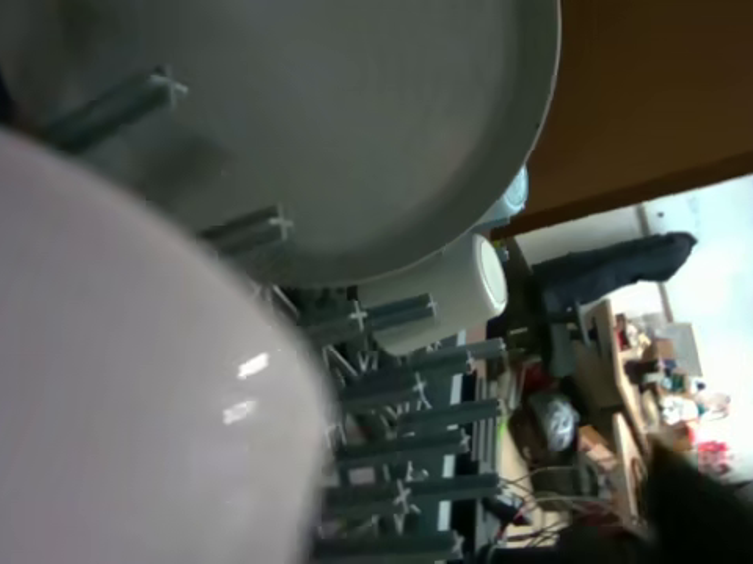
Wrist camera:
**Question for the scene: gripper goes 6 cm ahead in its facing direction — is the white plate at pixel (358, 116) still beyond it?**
yes

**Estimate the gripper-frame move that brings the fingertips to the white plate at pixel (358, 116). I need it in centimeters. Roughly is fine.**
4 cm to the left, then 4 cm up, then 14 cm forward

